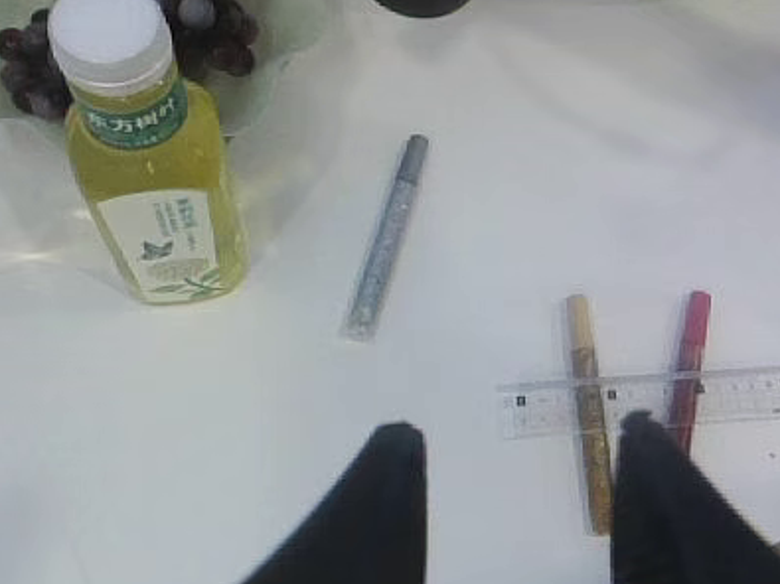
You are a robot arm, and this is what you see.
Horizontally, the gold glue pen seen at column 581, row 348 is offset from the gripper to the right.
To grasp the silver glue pen seen at column 388, row 237, the jaws have to slide left.
